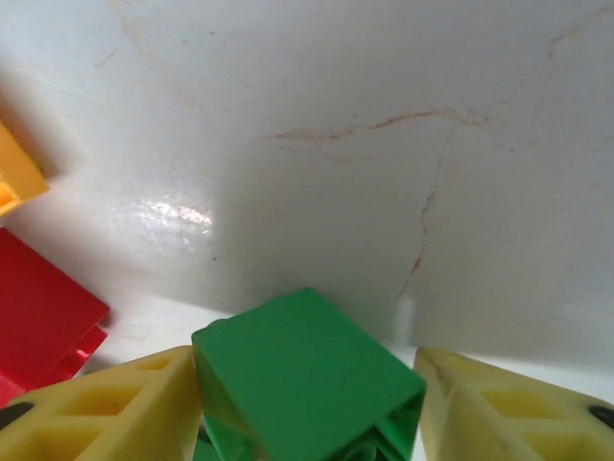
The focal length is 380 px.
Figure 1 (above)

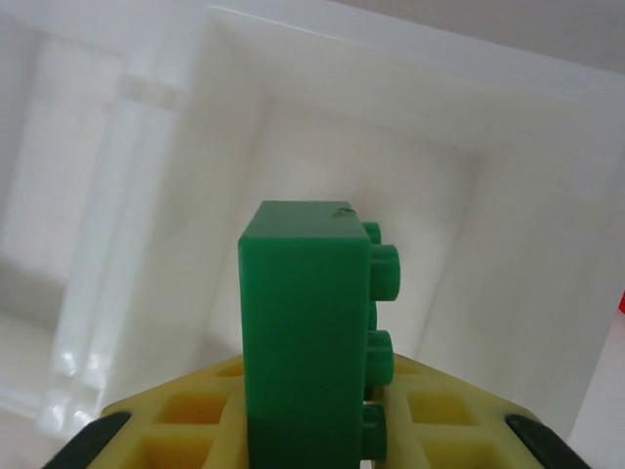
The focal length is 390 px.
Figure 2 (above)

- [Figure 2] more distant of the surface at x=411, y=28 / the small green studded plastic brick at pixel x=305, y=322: the surface at x=411, y=28
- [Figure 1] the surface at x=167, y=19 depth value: 76 millimeters
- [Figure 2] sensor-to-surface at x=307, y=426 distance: 63 millimeters
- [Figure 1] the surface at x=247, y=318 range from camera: 87 millimeters
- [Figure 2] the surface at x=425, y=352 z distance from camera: 176 millimeters
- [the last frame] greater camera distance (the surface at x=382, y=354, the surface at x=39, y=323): the surface at x=39, y=323
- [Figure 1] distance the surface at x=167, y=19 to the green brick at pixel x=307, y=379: 78 millimeters
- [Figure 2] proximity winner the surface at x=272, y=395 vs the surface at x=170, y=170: the surface at x=272, y=395
